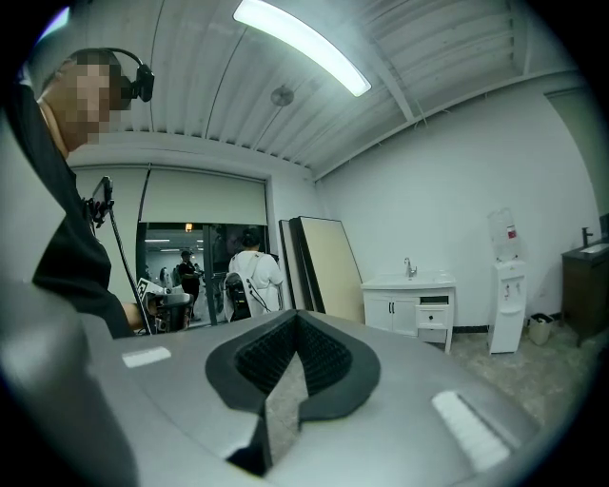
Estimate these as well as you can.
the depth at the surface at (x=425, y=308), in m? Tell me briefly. From where the picture was taken, the surface at (x=425, y=308) is about 0.973 metres away.
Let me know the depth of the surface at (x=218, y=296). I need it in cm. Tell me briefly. The surface at (x=218, y=296) is at a depth of 177.4 centimetres.
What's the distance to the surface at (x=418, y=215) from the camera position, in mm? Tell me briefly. Relative to the camera, the surface at (x=418, y=215) sits at a depth of 1555 millimetres.
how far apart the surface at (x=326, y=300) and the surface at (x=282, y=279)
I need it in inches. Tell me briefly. The estimated distance from the surface at (x=282, y=279) to the surface at (x=326, y=300) is 25.2 inches.
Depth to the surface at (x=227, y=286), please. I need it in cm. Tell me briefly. Measured from the camera, the surface at (x=227, y=286) is 122.8 centimetres away.
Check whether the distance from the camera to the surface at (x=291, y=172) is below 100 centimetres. no
